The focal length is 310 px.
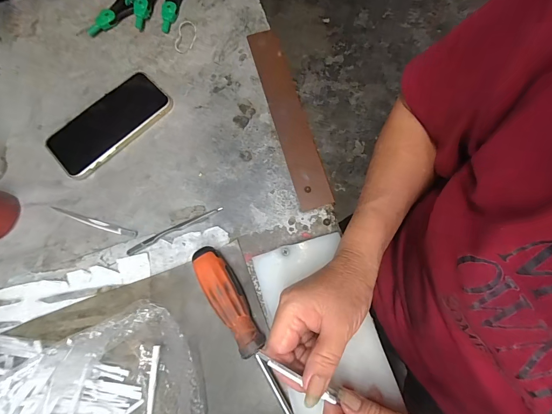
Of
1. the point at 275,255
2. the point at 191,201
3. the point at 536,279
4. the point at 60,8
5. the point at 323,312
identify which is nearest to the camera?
the point at 536,279

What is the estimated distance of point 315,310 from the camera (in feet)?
0.79

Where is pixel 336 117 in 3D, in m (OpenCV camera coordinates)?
(0.217, -0.322, 1.069)

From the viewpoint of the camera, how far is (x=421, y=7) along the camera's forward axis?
1140mm

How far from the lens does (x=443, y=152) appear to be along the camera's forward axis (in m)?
0.27

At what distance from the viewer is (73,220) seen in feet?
1.22

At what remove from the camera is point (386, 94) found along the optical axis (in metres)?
1.06

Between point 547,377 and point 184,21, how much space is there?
0.53m

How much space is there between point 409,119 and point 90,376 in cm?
38.6

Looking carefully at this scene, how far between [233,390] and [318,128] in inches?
35.49

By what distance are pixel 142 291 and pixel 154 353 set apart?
62mm

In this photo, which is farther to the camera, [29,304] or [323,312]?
[29,304]

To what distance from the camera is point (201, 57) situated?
1.353ft

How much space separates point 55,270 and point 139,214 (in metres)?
0.10

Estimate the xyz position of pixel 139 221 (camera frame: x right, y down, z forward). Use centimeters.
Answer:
(-15.1, 1.5, 36.2)

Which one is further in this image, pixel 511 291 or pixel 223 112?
pixel 223 112

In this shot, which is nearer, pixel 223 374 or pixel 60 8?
pixel 223 374

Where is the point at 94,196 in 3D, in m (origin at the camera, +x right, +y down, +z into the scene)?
(-0.210, -0.014, 0.377)

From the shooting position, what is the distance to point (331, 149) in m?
1.05

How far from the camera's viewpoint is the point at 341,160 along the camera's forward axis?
1.03 m

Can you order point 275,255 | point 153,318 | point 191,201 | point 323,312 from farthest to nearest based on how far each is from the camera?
point 191,201, point 275,255, point 153,318, point 323,312

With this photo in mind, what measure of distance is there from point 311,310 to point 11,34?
0.57 m

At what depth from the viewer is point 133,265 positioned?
0.35m
